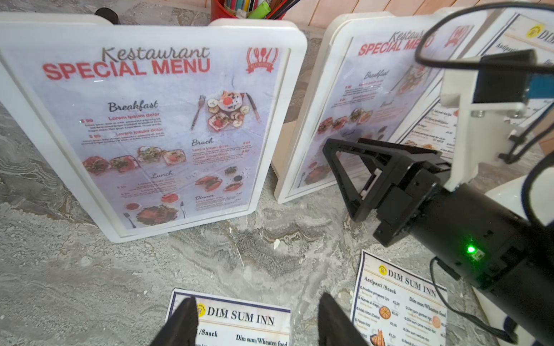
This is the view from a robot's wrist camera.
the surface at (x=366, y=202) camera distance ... 20.4 cm
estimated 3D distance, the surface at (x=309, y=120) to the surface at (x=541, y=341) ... 19.4 cm
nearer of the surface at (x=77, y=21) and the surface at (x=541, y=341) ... the surface at (x=77, y=21)
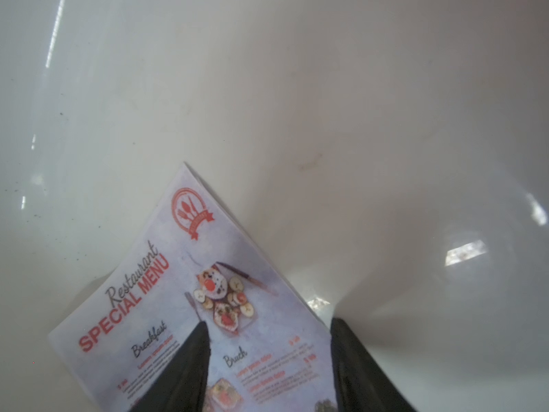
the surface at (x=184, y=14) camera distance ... 8.4 cm
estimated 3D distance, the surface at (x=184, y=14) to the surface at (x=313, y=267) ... 10.2 cm
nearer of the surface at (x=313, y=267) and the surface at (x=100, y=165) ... the surface at (x=313, y=267)
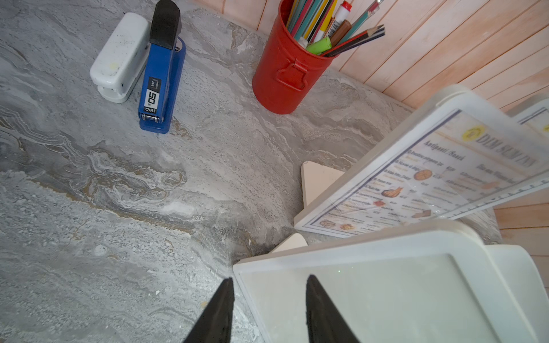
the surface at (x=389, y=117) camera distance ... 44.7 cm
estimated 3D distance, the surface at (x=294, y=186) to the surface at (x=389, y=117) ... 31.4 cm
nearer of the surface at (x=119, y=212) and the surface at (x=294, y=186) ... the surface at (x=119, y=212)
